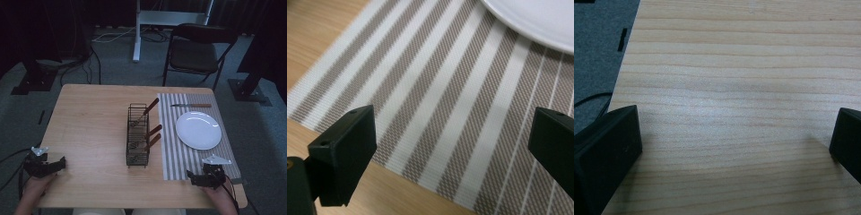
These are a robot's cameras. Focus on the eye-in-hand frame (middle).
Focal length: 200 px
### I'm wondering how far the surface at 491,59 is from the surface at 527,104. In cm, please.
4 centimetres

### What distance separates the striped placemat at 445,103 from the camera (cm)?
14 centimetres

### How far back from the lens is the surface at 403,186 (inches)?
5 inches

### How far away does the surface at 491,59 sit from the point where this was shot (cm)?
15 centimetres

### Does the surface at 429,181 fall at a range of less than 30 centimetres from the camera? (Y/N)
Y

